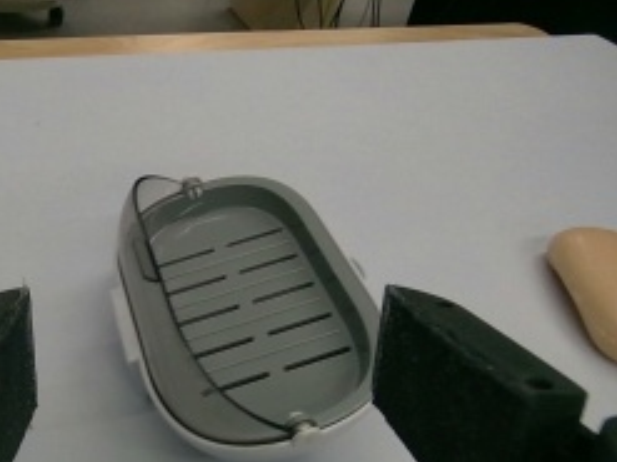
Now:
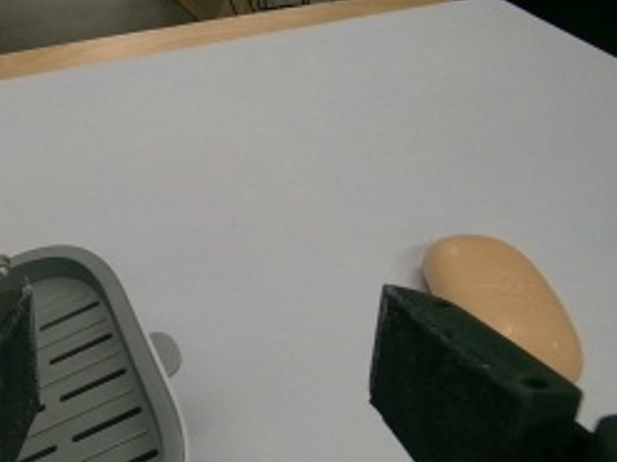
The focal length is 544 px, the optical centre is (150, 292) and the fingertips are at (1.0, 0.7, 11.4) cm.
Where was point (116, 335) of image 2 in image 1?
[302, 255]
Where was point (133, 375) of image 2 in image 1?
[322, 287]
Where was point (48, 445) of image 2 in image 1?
[246, 336]
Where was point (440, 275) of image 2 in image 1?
[569, 260]
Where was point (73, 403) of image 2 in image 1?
[265, 305]
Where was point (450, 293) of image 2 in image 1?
[581, 275]
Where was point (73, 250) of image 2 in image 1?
[259, 180]
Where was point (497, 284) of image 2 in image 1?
out of view
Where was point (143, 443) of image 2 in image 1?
[335, 341]
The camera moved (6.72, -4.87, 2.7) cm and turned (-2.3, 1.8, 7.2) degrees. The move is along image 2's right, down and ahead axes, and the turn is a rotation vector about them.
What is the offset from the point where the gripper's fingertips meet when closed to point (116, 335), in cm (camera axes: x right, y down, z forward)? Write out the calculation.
Match in image 1: (302, 255)
Lens distortion: small
Corrected for the turn = (302, 255) rotated by (2.3, -1.8, -7.2) degrees = (277, 216)
Parallax in x = 277 - 116 = 161 px
Pixels from centre = 277 - 150 = 127 px
Depth = (focal length · move right - pixels from centre · move ahead) / parallax = (544 · 6.72 - 127 · 2.7) / 161 = (3655.68 - 342.9) / 161 = 3312.78 / 161 = 20.6 cm
Right of the camera = (x - centre x) · depth / focal length = (116 - 150) · 20.6 / 544 = -1.3 cm
Down from the camera = (y - centre y) · depth / focal length = (335 - 292) · 20.6 / 544 = 1.6 cm
From the fingertips = (right, down, depth) - fingertips = (-1.3, 1.6, 20.6) - (1.0, 0.7, 11.4) = (-2.3, 0.9, 9.2) cm
Would the fingertips close on that exact spot? no
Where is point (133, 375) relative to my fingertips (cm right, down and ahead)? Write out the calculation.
Match in image 1: (322, 287)
Lens distortion: small
Corrected for the turn = (322, 287) rotated by (2.3, -1.8, -7.2) degrees = (300, 245)
Parallax in x = 300 - 133 = 167 px
Pixels from centre = 300 - 150 = 150 px
Depth = (focal length · move right - pixels from centre · move ahead) / parallax = (544 · 6.72 - 150 · 2.7) / 167 = (3655.68 - 405) / 167 = 3250.68 / 167 = 19.5 cm
Right of the camera = (x - centre x) · depth / focal length = (133 - 150) · 19.5 / 544 = -0.6 cm
Down from the camera = (y - centre y) · depth / focal length = (375 - 292) · 19.5 / 544 = 3.0 cm
From the fingertips = (right, down, depth) - fingertips = (-0.6, 3.0, 19.5) - (1.0, 0.7, 11.4) = (-1.6, 2.3, 8.1) cm
Would the fingertips close on that exact spot? no
